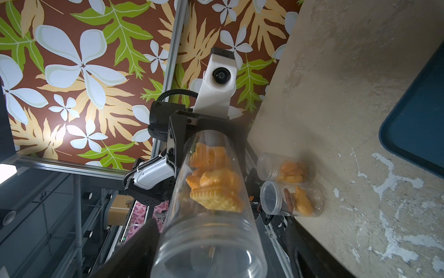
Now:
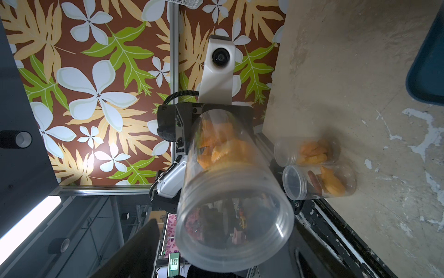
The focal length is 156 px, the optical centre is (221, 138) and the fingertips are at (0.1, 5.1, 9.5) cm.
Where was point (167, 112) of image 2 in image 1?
[160, 111]
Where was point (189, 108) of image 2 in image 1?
[183, 122]
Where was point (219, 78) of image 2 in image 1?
[217, 96]
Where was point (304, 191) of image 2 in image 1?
[279, 208]
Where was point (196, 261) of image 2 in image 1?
out of view
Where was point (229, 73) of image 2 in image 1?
[229, 91]
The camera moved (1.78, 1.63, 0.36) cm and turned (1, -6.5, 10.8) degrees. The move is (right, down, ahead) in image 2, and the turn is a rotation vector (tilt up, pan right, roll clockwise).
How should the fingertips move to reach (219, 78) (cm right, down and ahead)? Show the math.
Same point in image 1: (217, 96)
Lens distortion: small, but non-square pixels can throw off triangulation
Depth ≈ 20.2 cm
Right of the camera ≈ -0.3 cm
Down from the camera ≈ -7.2 cm
Offset = (right, down, depth) - fingertips = (-0.3, -7.2, 20.2) - (0.1, 5.1, 9.5) = (-0.4, -12.3, 10.7) cm
Between the fingers? no
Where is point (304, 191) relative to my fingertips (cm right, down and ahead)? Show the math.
Same point in image 1: (279, 208)
Lens distortion: small, but non-square pixels can throw off triangulation
Depth ≈ 29.3 cm
Right of the camera ≈ 15.8 cm
Down from the camera ≈ 9.3 cm
Offset = (right, down, depth) - fingertips = (15.8, 9.3, 29.3) - (0.1, 5.1, 9.5) = (15.7, 4.2, 19.8) cm
Between the fingers? no
